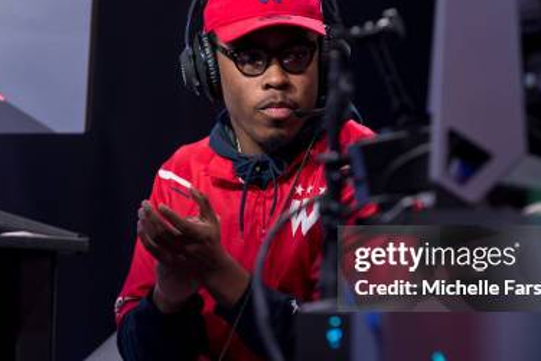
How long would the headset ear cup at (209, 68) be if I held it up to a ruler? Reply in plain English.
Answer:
It comes to about 11 centimeters.
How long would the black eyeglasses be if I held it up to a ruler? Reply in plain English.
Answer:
It comes to about 14 centimeters.
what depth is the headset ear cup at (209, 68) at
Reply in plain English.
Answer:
About 257 centimeters from the camera.
